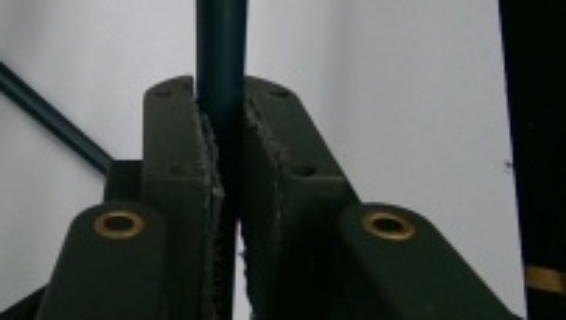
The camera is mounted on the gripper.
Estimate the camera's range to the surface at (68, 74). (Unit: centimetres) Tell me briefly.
The surface at (68, 74) is at a depth of 18.4cm.

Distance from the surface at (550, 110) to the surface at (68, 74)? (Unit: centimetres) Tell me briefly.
The surface at (550, 110) lies at a distance from the surface at (68, 74) of about 24.7cm.

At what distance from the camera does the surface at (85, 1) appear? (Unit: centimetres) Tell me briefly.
The camera is separated from the surface at (85, 1) by 19.2cm.

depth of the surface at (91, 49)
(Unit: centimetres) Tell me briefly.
Seen from the camera, the surface at (91, 49) lies at a depth of 18.8cm.

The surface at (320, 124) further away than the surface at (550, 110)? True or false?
False

